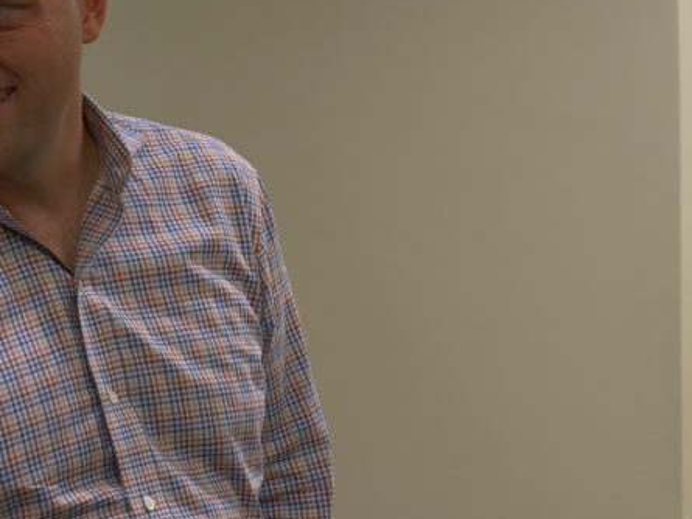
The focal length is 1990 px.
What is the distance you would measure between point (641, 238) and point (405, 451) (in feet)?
1.77

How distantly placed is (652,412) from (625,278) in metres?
0.19

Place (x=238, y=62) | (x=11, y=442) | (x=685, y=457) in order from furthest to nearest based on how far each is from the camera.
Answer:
1. (x=238, y=62)
2. (x=685, y=457)
3. (x=11, y=442)

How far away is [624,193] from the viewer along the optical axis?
2722 millimetres

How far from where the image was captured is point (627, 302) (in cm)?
273

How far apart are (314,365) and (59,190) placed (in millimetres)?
1409

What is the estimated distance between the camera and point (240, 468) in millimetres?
1742

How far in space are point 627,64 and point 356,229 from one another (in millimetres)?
547

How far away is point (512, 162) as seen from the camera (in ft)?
9.34

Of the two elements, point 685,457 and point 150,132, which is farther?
point 685,457

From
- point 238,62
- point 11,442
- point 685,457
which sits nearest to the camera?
point 11,442

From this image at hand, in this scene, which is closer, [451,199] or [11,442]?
[11,442]

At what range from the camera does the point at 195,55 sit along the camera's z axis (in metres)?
3.24

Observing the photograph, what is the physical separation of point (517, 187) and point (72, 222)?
1.21 meters

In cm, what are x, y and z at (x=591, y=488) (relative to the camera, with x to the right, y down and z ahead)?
(35, 32, 278)

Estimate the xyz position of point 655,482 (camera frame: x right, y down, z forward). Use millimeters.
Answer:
(426, 308, 2708)

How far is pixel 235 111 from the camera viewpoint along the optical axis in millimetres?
3181

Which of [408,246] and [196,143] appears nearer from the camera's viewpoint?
[196,143]

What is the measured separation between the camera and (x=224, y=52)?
319 cm

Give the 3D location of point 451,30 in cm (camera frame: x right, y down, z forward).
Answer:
(15, -33, 290)

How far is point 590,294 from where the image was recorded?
9.09 ft

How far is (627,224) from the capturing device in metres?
2.72

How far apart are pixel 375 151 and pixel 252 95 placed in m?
0.26
